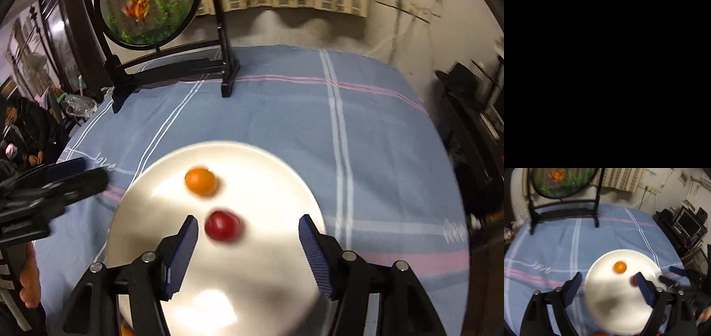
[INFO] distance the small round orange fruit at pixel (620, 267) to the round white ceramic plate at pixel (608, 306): 11.1 cm
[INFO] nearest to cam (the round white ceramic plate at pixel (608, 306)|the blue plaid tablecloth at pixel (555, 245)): the round white ceramic plate
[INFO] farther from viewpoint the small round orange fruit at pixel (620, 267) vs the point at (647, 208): the point at (647, 208)
